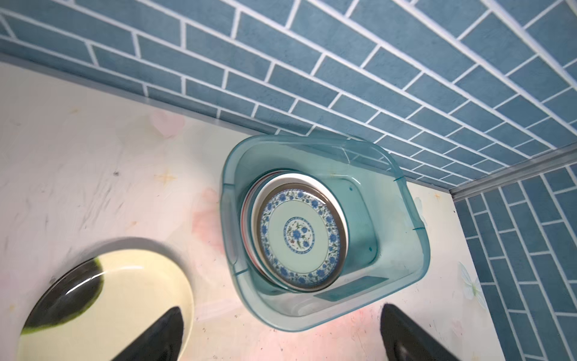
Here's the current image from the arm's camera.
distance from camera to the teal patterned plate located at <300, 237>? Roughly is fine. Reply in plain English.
From the viewpoint of this photo, the teal patterned plate located at <300, 237> is 32 cm away.

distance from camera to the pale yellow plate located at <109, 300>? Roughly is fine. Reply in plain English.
From the viewpoint of this photo, the pale yellow plate located at <109, 300> is 24 cm away.

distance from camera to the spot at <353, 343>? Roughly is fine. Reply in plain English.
From the viewpoint of this photo, the spot at <353, 343> is 34 cm away.

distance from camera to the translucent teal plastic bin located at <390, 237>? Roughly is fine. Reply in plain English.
From the viewpoint of this photo, the translucent teal plastic bin located at <390, 237> is 45 cm away.

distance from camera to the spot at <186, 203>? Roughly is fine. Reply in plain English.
From the viewpoint of this photo, the spot at <186, 203> is 31 cm away.

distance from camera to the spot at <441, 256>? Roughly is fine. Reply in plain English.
From the viewpoint of this photo, the spot at <441, 256> is 52 cm away.

